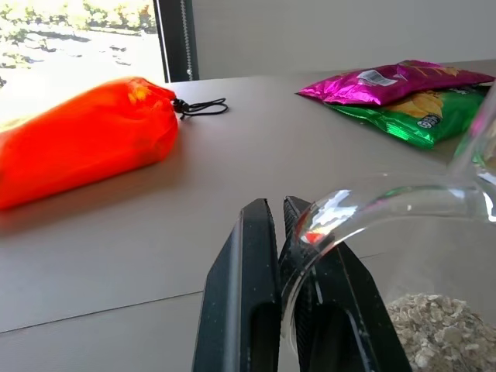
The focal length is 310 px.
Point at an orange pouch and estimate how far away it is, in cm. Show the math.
Location: (114, 129)
Edges: (71, 99), (96, 180)
Apparent size = √((96 - 71)² + (180 - 99)²) = 85 px
True size ≈ 7.0 cm
Depth = focal length × true size / apparent size = 310 × 7.0 / 85 = 25.5 cm
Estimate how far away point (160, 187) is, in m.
0.250
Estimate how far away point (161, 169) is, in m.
0.272
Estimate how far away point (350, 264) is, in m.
0.068
